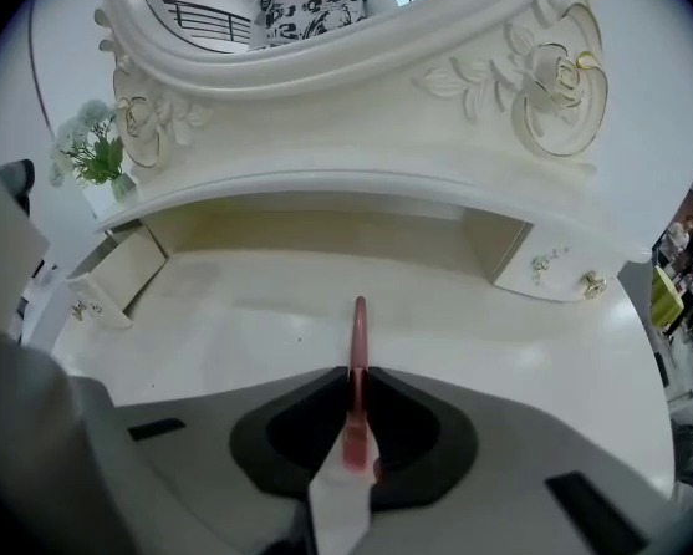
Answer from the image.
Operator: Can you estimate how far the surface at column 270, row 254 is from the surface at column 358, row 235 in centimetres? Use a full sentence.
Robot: Measured in 3D, the distance from the surface at column 358, row 235 to the surface at column 270, row 254 is 9.4 centimetres.
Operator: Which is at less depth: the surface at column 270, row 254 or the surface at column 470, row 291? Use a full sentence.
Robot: Measured from the camera, the closer of the surface at column 270, row 254 and the surface at column 470, row 291 is the surface at column 470, row 291.
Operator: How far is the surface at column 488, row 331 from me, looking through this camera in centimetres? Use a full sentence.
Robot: As far as I can tell, the surface at column 488, row 331 is 12.2 centimetres from the camera.
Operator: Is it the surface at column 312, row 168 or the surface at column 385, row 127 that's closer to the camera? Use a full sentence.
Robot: Depth-wise, of the surface at column 312, row 168 and the surface at column 385, row 127, the nearer is the surface at column 312, row 168.
